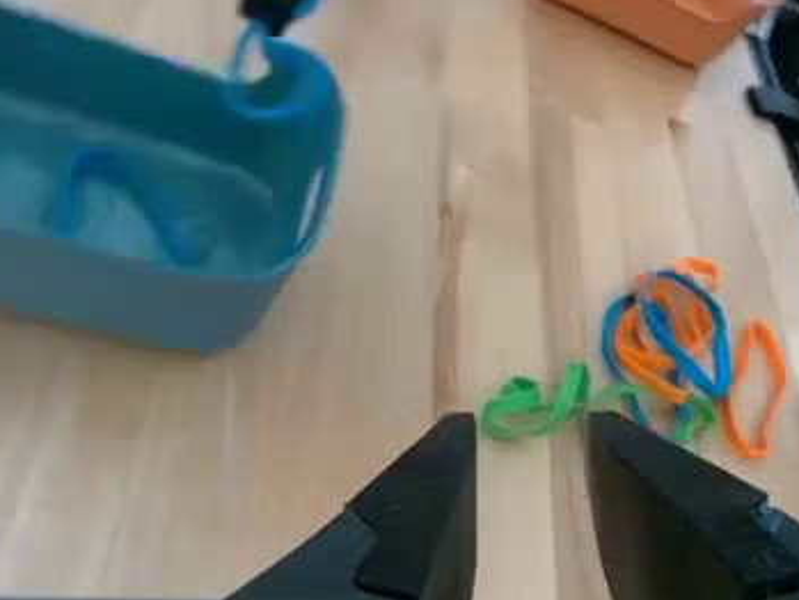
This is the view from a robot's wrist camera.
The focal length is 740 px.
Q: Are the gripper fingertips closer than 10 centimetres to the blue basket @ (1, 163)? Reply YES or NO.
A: NO
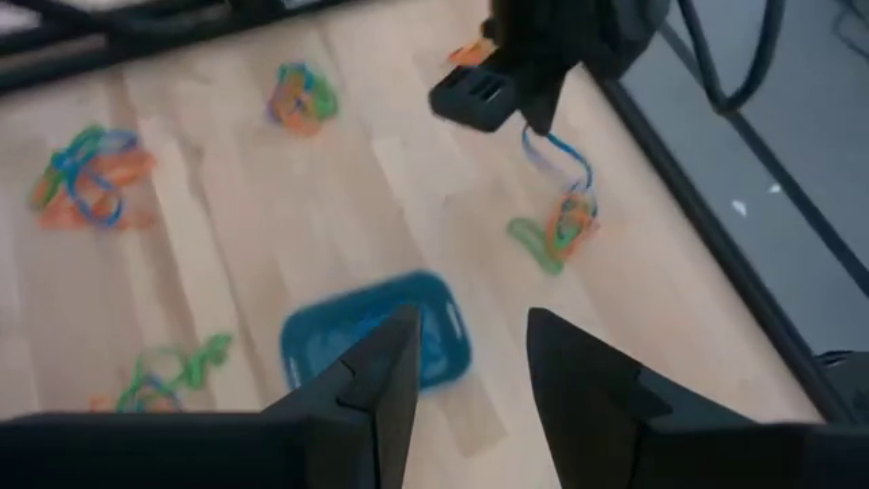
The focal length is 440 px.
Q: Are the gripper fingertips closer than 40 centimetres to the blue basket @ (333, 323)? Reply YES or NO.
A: YES
